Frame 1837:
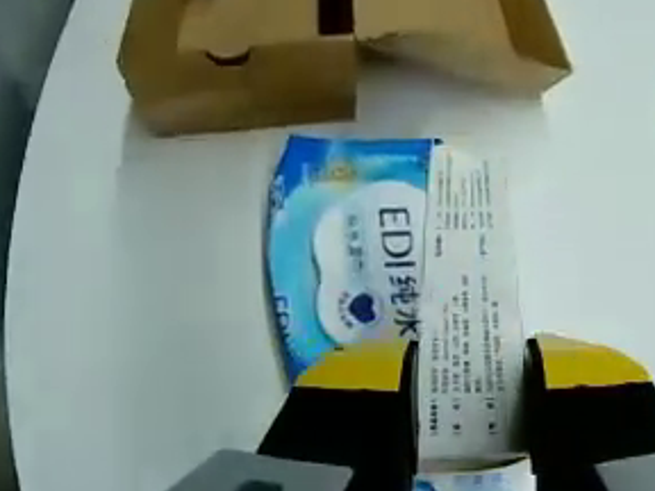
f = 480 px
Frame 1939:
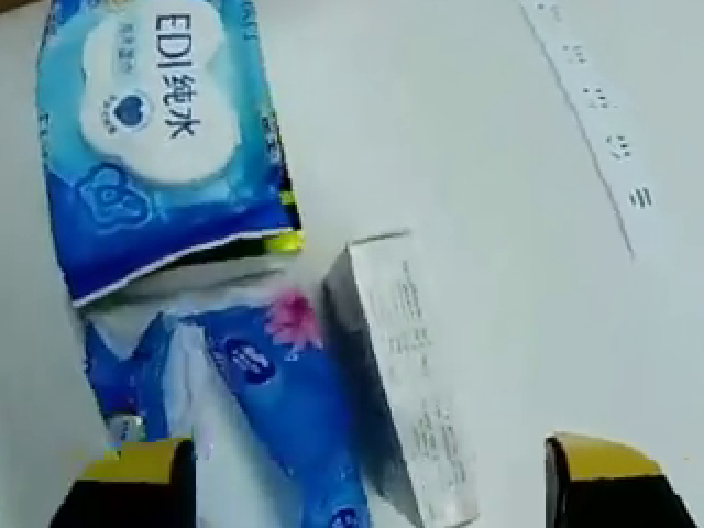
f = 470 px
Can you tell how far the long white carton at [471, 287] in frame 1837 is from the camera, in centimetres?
12.5

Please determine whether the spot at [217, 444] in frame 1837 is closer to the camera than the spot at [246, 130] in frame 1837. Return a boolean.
true

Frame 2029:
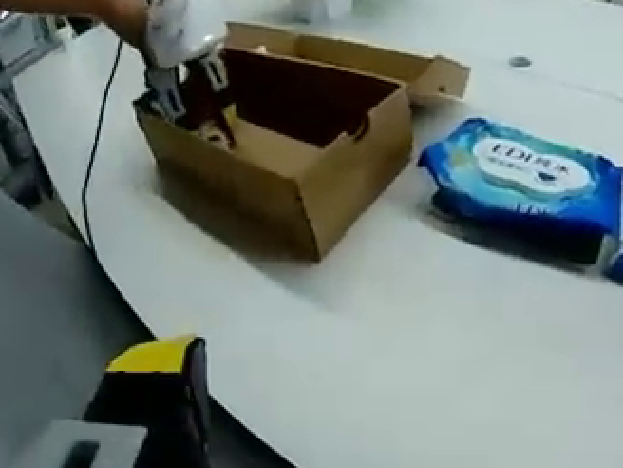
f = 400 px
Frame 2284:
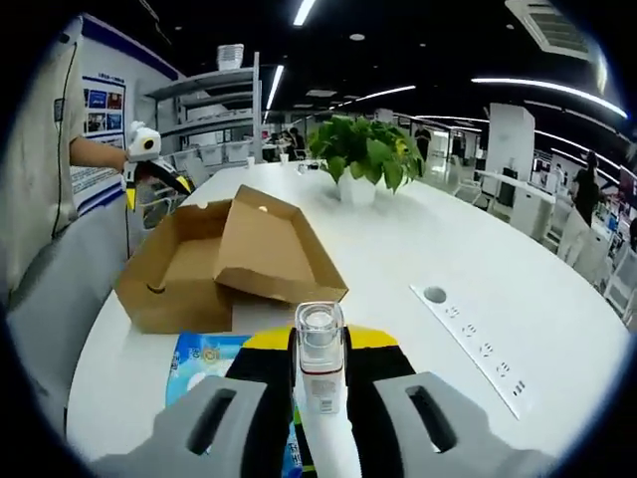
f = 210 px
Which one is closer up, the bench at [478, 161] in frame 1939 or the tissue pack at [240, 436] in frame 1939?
tissue pack

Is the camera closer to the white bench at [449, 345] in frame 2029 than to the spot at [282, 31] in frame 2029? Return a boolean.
true

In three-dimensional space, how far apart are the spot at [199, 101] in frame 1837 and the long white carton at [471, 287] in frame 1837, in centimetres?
24.1

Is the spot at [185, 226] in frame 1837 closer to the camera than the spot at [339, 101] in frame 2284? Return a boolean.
true

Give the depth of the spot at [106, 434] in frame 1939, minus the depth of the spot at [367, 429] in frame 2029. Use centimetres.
-5.0

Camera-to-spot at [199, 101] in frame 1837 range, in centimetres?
30.3

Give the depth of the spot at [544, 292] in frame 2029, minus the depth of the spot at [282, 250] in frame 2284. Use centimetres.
-8.5

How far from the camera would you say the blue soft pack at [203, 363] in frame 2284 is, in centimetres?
15.1

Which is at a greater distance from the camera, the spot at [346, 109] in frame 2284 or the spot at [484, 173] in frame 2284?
spot at [346, 109] in frame 2284

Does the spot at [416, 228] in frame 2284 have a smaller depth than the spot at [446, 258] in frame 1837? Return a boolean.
false

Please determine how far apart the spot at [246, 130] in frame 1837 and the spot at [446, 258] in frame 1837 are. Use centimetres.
24.5

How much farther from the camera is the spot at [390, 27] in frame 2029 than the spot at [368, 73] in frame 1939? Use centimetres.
43.4

